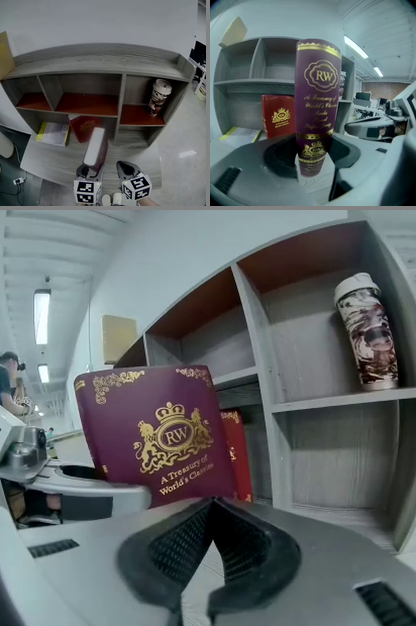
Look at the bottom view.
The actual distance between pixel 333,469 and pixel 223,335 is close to 17.0 in.
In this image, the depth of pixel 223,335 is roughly 15.1 in.
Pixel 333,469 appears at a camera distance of 10.7 in.
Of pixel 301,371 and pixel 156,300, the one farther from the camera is pixel 156,300.
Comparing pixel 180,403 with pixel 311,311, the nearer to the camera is pixel 180,403.
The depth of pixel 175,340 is 18.4 in.
